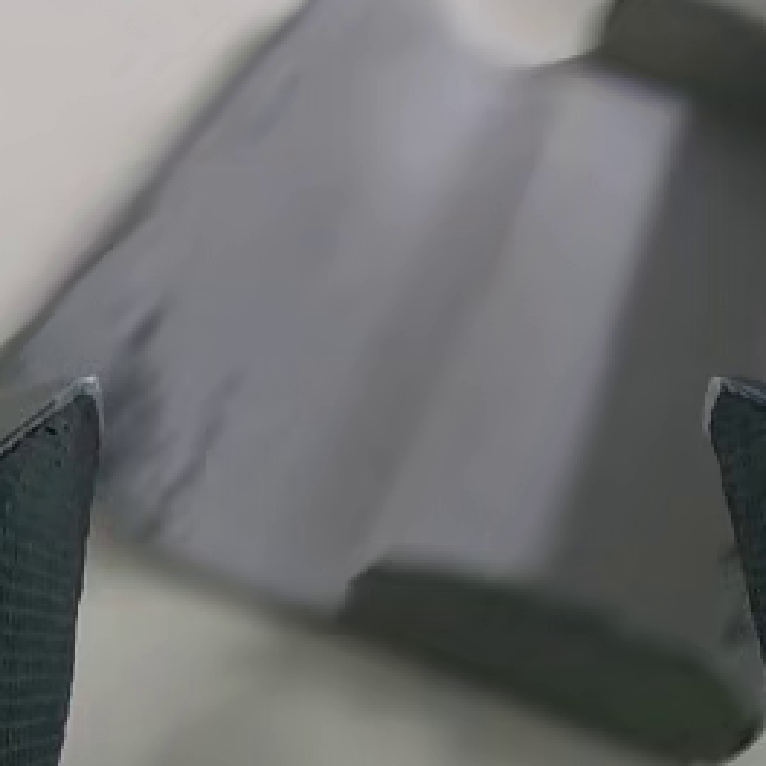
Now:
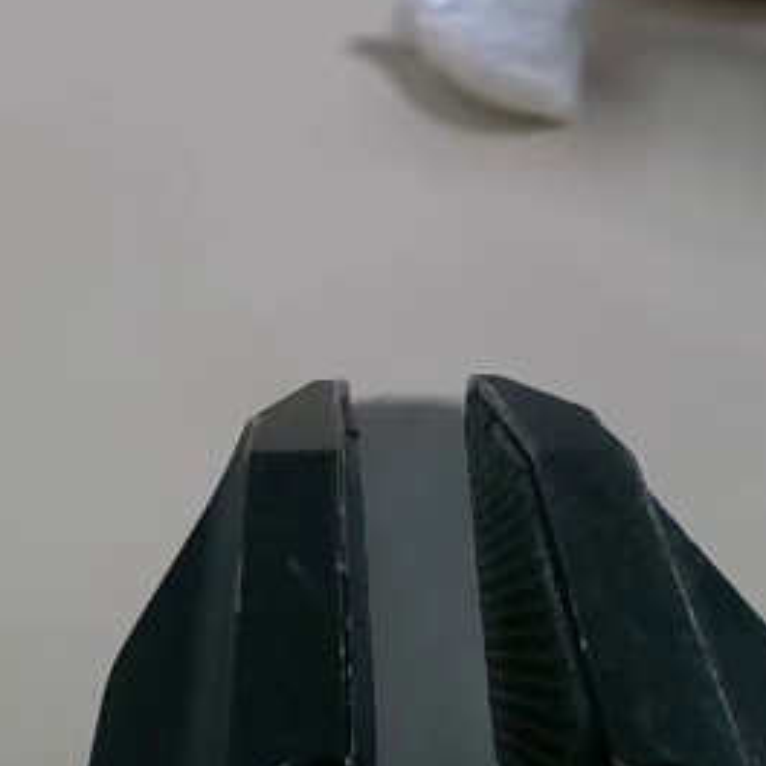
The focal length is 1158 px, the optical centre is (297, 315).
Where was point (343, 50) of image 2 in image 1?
out of view
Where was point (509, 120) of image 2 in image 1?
out of view
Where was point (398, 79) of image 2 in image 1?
out of view
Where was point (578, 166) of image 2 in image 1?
out of view
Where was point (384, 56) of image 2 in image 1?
out of view
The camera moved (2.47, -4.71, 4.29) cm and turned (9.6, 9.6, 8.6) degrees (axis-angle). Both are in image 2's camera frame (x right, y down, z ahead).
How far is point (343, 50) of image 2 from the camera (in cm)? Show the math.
Match in image 1: out of view, so can't triangulate
Estimated depth ≈ 37.2 cm
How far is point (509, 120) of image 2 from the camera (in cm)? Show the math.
Match in image 1: out of view, so can't triangulate
Estimated depth ≈ 33.8 cm
